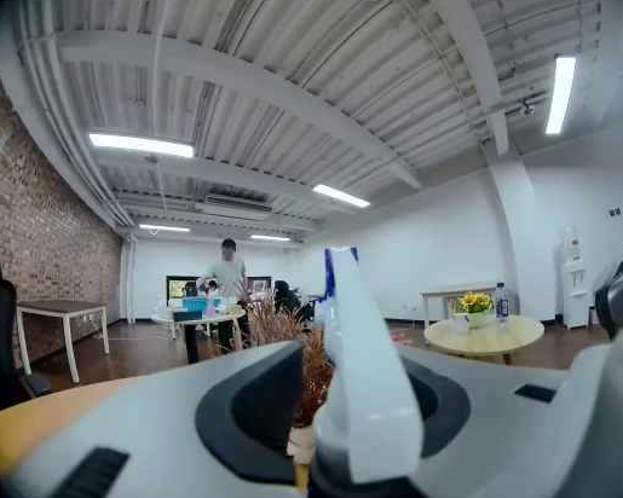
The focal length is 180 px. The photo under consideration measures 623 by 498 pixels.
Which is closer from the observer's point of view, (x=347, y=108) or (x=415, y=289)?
(x=347, y=108)

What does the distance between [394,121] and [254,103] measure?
205.2cm

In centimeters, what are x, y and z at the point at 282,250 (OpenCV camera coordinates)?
(-98.1, 6.0, 613.9)

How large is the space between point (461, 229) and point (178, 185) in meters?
6.067

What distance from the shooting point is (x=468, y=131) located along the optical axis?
2.172 metres

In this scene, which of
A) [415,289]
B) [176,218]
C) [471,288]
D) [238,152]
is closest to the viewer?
[471,288]

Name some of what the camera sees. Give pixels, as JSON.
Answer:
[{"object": "spray bottle", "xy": [362, 380]}]

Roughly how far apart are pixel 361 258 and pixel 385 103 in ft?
12.175

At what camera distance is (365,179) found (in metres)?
3.851

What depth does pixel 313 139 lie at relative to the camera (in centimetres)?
275.0

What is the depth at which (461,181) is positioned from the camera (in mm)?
2947

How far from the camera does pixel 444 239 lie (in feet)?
10.685

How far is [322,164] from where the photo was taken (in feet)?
11.354

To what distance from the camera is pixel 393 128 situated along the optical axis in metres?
2.468

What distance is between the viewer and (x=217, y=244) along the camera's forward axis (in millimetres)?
5644

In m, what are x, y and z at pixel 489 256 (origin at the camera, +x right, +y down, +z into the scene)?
(3.341, 0.140, 2.528)

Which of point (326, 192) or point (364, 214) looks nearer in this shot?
point (326, 192)

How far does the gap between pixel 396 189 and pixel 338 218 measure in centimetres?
203.1
